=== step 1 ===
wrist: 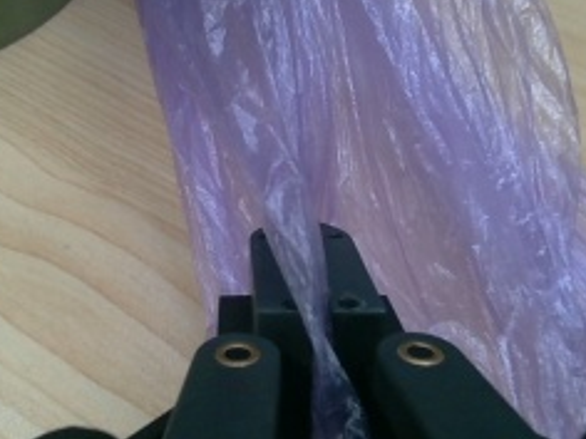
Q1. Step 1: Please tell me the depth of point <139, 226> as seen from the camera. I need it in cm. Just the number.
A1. 15.3

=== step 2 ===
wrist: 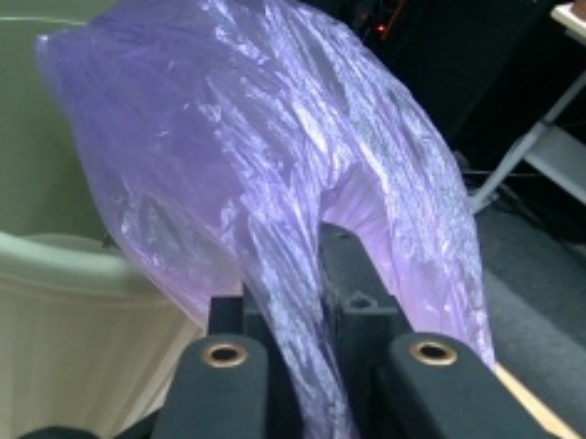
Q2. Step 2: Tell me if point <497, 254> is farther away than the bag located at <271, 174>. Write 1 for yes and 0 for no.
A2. 1

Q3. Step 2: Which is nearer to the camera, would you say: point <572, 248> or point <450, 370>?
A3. point <450, 370>

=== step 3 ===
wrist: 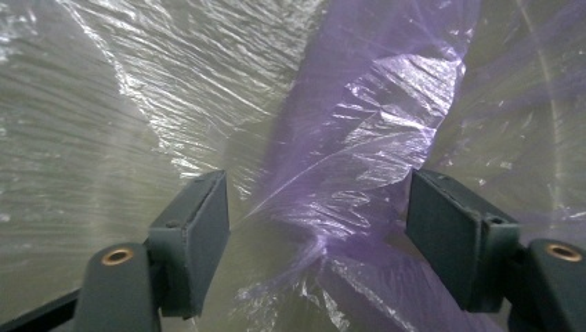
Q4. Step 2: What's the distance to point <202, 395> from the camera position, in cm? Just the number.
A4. 6.0

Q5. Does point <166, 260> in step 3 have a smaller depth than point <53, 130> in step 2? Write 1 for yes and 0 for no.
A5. 1

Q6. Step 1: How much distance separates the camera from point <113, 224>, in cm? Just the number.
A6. 15.2

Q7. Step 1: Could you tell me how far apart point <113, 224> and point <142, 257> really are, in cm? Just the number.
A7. 1.4

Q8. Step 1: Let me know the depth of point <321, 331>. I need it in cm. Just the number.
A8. 8.1

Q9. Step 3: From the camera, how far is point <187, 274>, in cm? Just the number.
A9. 7.9

